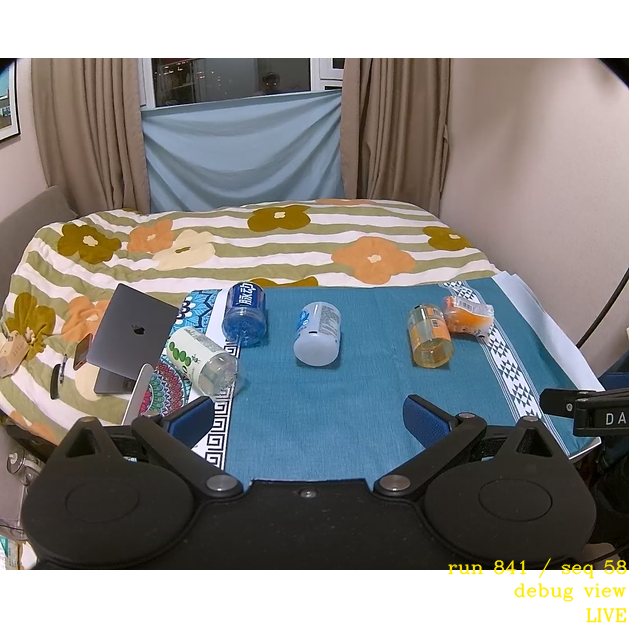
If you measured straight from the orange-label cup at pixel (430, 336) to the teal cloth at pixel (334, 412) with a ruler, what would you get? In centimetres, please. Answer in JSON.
{"estimate_cm": 16.1}
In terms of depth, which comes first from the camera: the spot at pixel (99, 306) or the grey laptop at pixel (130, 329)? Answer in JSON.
{"estimate": "grey laptop at pixel (130, 329)"}
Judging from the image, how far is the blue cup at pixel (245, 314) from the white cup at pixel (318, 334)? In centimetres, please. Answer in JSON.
{"estimate_cm": 10.9}
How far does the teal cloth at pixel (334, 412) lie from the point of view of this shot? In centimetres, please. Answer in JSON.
{"estimate_cm": 35.6}
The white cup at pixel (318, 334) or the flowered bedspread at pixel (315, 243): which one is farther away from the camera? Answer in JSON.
{"estimate": "flowered bedspread"}
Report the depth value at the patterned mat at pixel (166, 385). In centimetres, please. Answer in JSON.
{"estimate_cm": 38.0}
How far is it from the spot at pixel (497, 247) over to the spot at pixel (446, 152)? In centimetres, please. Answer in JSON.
{"estimate_cm": 58.4}
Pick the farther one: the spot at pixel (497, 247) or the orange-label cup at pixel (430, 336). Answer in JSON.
{"estimate": "spot at pixel (497, 247)"}
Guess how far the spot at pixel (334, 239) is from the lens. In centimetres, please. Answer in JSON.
{"estimate_cm": 104.3}
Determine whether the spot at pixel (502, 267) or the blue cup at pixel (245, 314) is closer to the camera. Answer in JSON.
{"estimate": "blue cup at pixel (245, 314)"}
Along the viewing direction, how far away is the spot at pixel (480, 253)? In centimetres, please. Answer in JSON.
{"estimate_cm": 92.9}
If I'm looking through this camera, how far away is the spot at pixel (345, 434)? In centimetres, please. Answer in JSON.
{"estimate_cm": 33.3}
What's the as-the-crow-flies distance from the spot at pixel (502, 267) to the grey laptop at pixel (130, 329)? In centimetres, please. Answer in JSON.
{"estimate_cm": 135.4}
